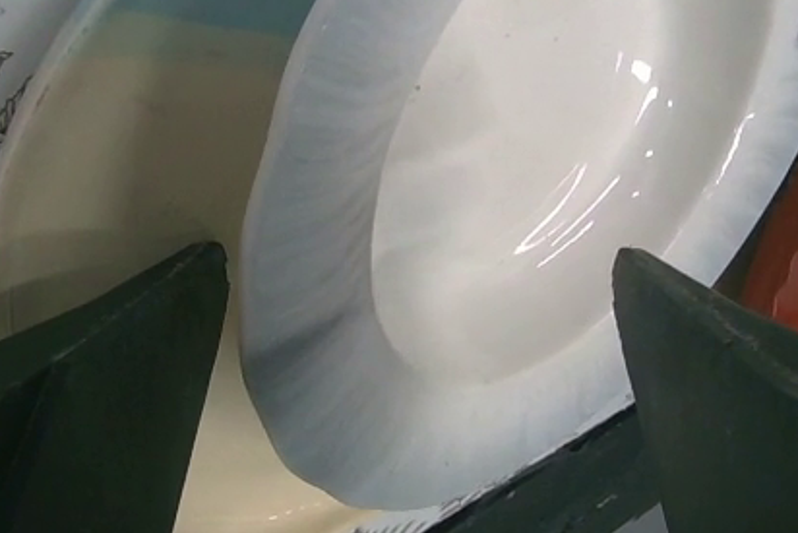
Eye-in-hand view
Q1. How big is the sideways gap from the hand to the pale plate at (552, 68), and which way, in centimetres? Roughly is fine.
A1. 3 to the right

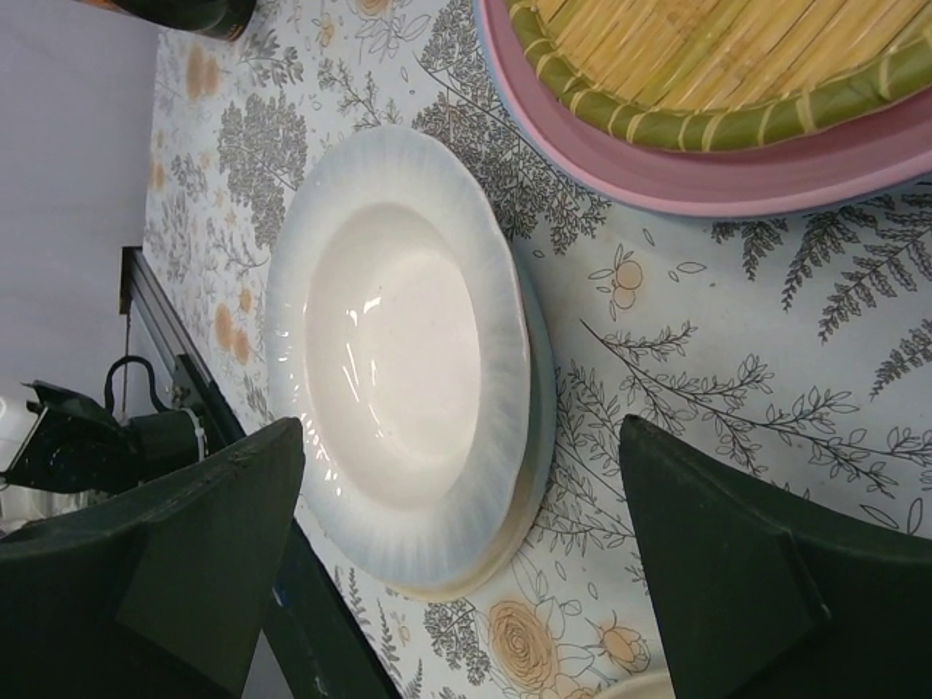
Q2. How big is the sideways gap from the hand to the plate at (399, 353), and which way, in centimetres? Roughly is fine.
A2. 3 to the left

